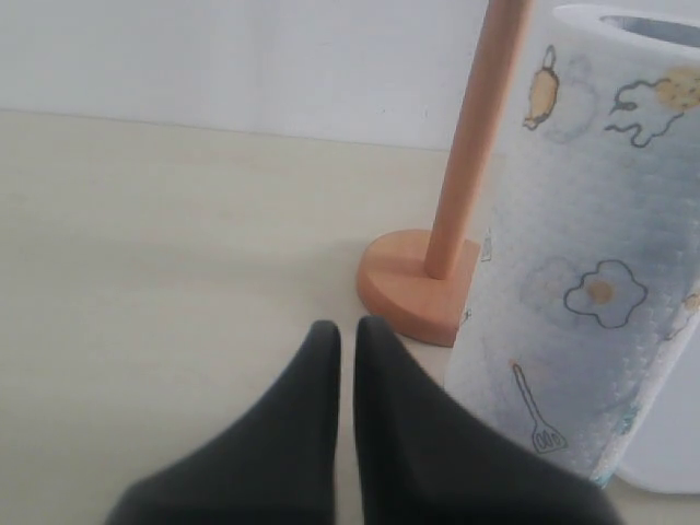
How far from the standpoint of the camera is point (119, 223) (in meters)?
0.47

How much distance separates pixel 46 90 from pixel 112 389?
0.46m

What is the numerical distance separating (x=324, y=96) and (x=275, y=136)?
8.0 cm

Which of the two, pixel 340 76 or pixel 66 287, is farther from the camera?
pixel 340 76

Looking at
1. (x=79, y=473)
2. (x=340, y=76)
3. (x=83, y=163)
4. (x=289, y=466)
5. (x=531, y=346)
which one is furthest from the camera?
(x=340, y=76)

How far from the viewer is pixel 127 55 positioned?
61.0cm

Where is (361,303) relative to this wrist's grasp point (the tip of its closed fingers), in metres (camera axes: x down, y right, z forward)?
(0.019, 0.009, 0.298)

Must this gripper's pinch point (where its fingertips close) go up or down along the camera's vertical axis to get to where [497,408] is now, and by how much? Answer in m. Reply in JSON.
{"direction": "down", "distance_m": 0.035}

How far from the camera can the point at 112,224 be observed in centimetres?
46.9

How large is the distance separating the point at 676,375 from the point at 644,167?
1.002ft

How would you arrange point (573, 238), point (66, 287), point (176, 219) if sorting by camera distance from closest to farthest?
point (573, 238) → point (66, 287) → point (176, 219)

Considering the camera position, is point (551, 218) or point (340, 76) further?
point (340, 76)

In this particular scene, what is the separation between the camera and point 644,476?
0.32 metres

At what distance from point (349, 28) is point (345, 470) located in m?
0.47

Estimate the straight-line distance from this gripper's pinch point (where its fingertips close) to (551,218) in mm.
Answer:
93

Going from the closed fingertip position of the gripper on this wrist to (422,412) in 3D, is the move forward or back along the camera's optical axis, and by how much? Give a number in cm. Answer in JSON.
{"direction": "back", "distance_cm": 4.3}

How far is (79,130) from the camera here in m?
0.62

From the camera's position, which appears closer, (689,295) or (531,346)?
(689,295)

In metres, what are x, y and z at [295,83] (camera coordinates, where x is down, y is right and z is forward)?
(-0.182, -0.061, 0.636)

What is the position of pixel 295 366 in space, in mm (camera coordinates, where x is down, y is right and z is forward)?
(22, -9, 90)

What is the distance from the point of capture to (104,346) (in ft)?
1.15

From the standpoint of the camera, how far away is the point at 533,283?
0.19m

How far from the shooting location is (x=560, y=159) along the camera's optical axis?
0.549 ft

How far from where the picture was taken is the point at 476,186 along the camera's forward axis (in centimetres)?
37.4

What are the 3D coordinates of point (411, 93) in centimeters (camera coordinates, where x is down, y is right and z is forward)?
(-17.5, 7.7, 65.1)

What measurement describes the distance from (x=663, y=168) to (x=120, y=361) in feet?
1.03

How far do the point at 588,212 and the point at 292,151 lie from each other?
0.50m
